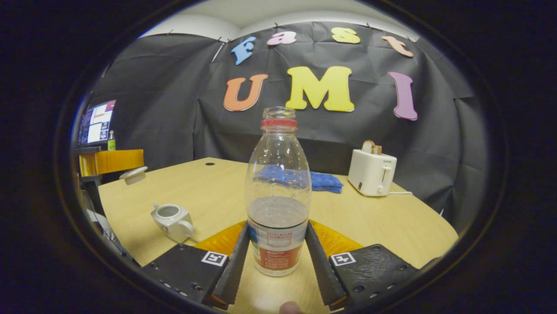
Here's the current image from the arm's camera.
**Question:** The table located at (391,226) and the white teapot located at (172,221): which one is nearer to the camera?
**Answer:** That's the white teapot.

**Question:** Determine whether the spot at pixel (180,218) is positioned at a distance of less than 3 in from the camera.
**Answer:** no

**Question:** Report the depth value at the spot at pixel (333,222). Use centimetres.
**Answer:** About 28.2 cm from the camera.

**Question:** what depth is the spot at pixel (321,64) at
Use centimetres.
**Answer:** 58.0 cm from the camera.

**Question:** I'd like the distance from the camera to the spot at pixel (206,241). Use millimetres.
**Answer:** Its depth is about 93 mm.

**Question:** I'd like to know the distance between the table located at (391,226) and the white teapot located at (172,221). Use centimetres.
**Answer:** Approximately 44.4 cm.

